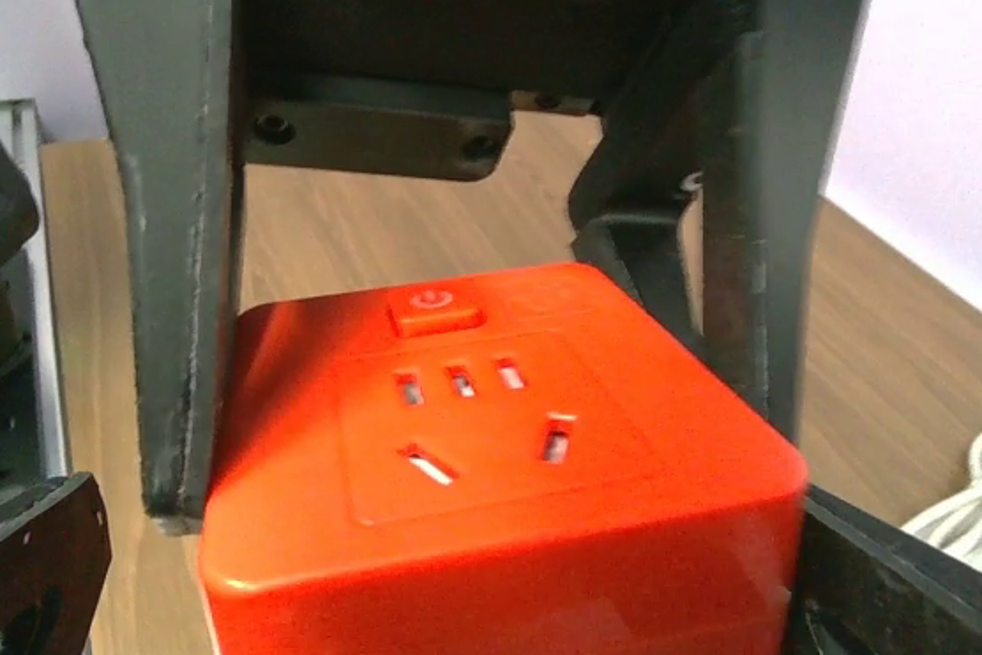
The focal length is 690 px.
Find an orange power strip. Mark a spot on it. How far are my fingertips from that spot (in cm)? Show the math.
Where the fingertips would meet: pixel (423, 514), depth ≈ 9.6 cm
Orange power strip: pixel (484, 489), depth ≈ 6.6 cm
Ahead = object depth - fingertip depth = 6.6 - 9.6 = -3.0 cm
Right of the fingertips ≈ 0.6 cm
Down from the fingertips ≈ -1.2 cm
Distance = sqrt(ahead^2 + right^2 + down^2) = sqrt((-3.0)^2 + 0.6^2 + (-1.2)^2) = 3.3 cm
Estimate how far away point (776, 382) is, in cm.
8.2
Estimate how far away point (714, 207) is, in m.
0.093
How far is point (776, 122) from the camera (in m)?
0.087
